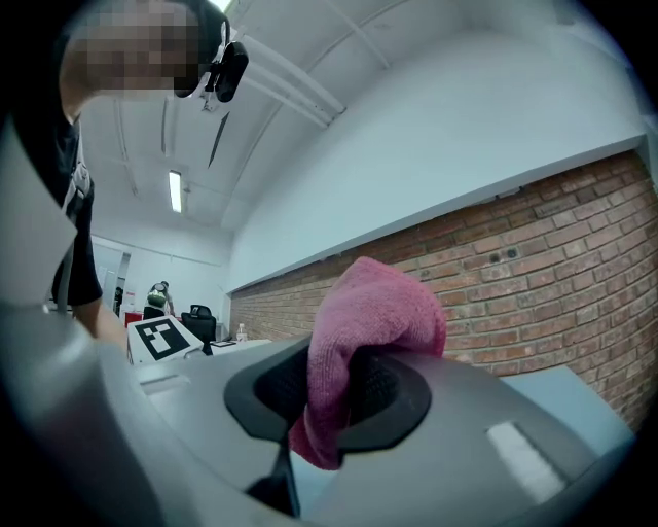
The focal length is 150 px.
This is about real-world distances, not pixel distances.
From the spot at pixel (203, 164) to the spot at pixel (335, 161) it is 264 centimetres.
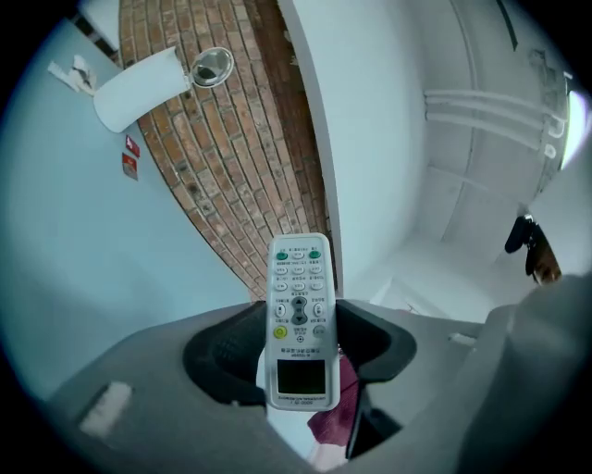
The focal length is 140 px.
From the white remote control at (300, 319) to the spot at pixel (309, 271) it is 3 centimetres.
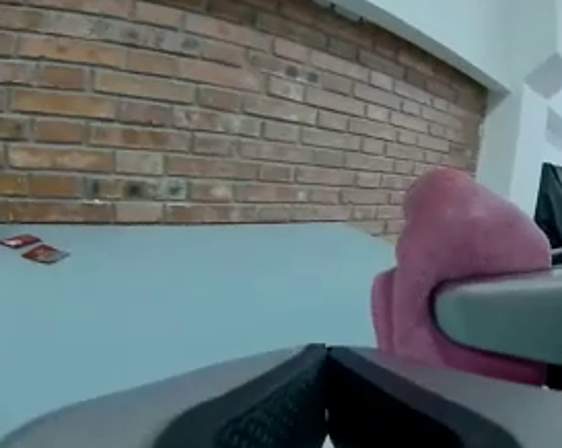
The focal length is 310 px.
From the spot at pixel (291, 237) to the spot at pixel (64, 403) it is 61 centimetres.
